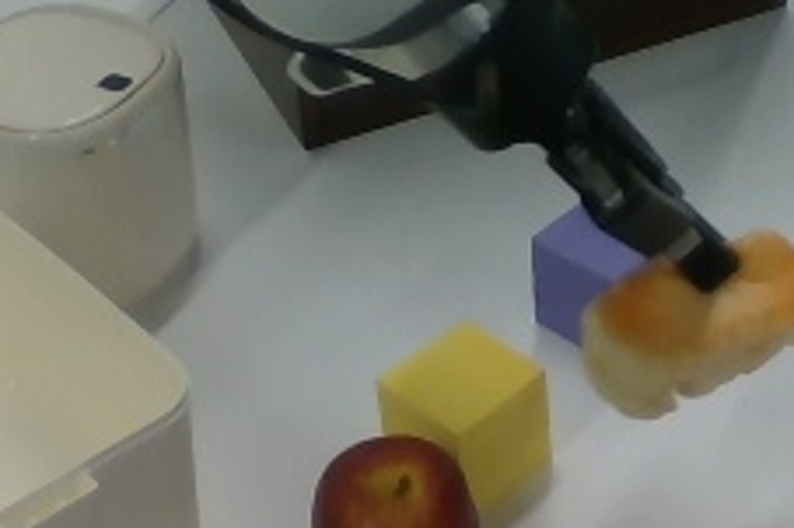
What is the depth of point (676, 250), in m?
0.959
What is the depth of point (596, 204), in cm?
94.6
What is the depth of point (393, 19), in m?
0.760
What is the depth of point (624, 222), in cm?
90.3
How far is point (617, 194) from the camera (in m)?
0.903
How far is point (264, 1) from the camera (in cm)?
76.5
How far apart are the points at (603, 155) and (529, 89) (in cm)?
4.4
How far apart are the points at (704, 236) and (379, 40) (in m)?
0.256
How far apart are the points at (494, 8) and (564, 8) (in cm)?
3.8
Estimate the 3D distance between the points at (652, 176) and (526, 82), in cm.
8.3
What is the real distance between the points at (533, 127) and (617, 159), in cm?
4.1
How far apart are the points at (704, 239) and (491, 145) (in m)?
0.117
